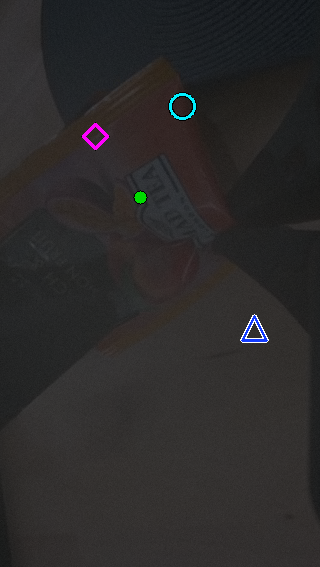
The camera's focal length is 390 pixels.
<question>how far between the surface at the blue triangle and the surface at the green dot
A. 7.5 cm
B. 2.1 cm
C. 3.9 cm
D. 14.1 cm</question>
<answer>D</answer>
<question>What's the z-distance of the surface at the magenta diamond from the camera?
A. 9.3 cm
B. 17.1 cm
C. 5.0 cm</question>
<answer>A</answer>
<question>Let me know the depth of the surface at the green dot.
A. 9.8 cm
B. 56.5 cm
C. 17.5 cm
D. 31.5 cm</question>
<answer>A</answer>
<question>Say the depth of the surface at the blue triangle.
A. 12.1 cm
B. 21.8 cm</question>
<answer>B</answer>
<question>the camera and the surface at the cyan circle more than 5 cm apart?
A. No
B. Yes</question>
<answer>B</answer>
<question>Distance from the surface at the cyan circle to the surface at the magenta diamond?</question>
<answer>2.2 cm</answer>
